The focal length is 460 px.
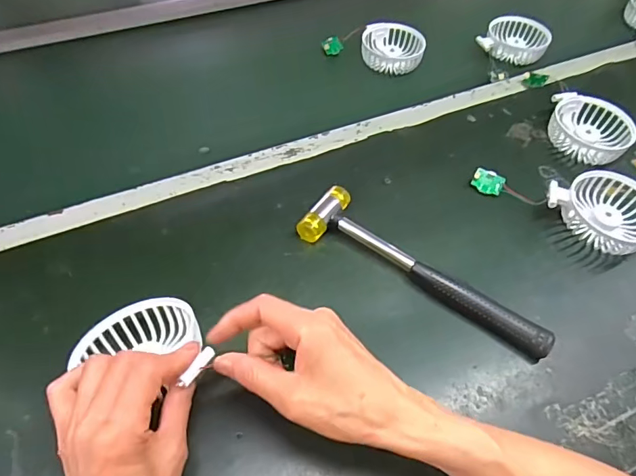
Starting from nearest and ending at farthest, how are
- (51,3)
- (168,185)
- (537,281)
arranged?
(537,281), (168,185), (51,3)

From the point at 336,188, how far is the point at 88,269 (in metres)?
0.24

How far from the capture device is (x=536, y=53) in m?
0.70

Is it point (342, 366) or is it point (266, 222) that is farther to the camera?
point (266, 222)

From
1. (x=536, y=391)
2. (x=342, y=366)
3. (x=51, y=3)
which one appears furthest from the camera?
(x=51, y=3)

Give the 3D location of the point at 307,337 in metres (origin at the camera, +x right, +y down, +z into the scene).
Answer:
(-0.006, 0.061, 0.283)

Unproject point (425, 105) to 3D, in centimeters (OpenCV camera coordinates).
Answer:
(13.7, -17.0, 59.1)

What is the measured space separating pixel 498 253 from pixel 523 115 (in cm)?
22.0

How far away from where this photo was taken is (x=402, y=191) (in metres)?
0.49

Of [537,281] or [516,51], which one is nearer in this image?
[537,281]

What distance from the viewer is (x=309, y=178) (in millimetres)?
481

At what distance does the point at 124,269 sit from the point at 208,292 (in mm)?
81

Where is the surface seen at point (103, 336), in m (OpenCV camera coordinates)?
(-0.166, 0.076, 0.357)

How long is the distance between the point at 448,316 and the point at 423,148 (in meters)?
0.21

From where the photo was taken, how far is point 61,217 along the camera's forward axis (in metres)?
0.46

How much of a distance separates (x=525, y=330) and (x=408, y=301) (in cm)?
9.8

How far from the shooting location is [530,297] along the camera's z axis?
0.43 m

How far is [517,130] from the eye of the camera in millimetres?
559

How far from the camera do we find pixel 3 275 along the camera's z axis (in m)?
0.40

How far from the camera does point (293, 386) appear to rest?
0.916 ft

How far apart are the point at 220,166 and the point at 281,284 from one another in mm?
171

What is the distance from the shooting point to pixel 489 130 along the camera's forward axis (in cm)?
55.5

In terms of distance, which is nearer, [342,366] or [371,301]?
[342,366]
